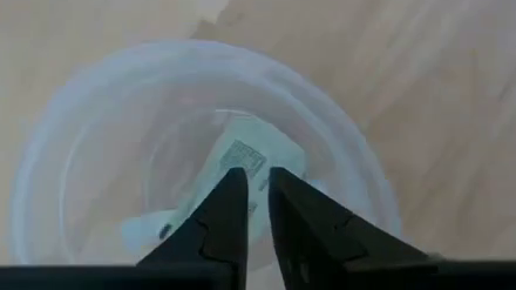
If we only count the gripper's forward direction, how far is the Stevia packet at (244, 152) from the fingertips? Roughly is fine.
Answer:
3 centimetres
